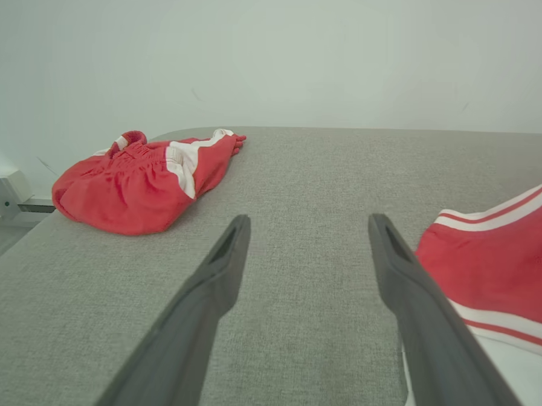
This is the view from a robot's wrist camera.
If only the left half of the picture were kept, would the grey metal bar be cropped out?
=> no
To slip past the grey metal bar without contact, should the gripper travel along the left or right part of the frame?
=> right
